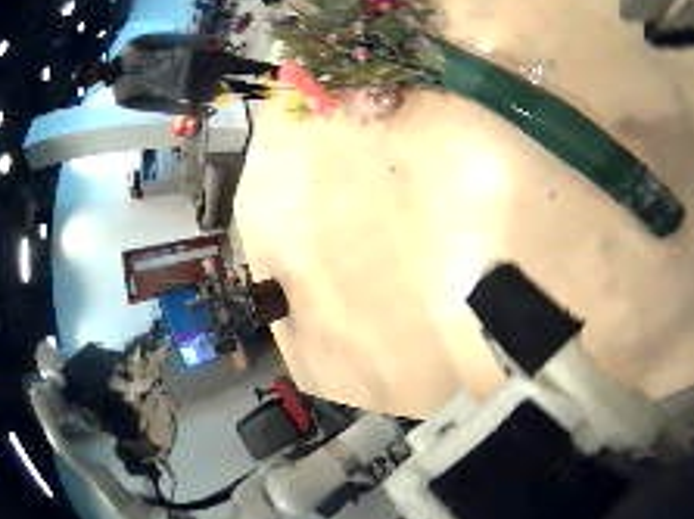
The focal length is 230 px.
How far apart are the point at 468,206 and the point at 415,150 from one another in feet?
0.296

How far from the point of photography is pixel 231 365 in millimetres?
2540

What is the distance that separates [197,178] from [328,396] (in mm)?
4162

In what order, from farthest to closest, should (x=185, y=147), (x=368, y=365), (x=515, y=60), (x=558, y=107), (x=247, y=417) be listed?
(x=185, y=147) → (x=247, y=417) → (x=368, y=365) → (x=515, y=60) → (x=558, y=107)

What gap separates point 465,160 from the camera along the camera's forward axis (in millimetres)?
199

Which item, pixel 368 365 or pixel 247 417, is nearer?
pixel 368 365

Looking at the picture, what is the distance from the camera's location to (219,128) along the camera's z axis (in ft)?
7.546

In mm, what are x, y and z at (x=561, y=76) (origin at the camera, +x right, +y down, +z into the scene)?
(173, -149, 103)

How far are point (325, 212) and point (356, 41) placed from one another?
0.274 meters

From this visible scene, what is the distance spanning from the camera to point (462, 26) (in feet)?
0.485

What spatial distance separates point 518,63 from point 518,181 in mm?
114

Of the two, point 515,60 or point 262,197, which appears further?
point 262,197

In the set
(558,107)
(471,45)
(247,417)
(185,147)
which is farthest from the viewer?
(185,147)

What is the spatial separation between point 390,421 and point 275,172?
645 millimetres

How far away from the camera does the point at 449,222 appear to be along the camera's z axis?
9.13 inches

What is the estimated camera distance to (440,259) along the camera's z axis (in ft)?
0.829

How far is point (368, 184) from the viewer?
1.017 feet

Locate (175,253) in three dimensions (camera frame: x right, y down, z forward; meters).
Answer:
(-3.072, -0.023, 3.767)

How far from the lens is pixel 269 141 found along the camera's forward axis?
53.3 centimetres

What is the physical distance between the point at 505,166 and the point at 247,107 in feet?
11.205

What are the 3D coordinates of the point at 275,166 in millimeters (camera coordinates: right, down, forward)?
(-177, -217, 529)

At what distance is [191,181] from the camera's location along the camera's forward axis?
352.4 centimetres

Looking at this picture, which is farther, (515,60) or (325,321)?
(325,321)
